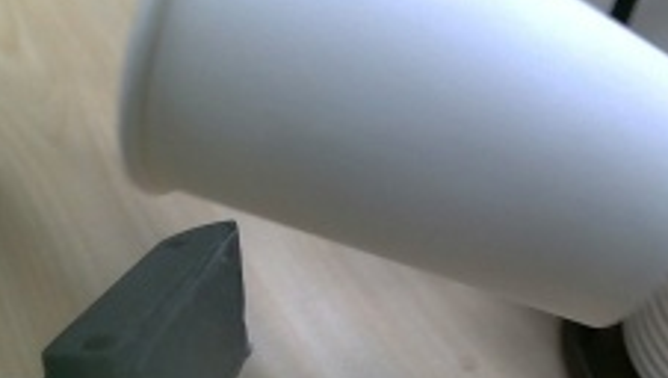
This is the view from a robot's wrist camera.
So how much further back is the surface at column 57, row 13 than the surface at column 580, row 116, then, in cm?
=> by 24.9 cm
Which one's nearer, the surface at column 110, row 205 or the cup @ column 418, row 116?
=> The closer one is the cup @ column 418, row 116.
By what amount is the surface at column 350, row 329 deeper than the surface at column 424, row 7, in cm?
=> The surface at column 350, row 329 is 11.2 cm farther back.
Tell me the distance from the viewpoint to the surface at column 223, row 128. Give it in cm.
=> I'd say 10.3 cm.
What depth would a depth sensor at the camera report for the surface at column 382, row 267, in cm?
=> That's 23.4 cm.
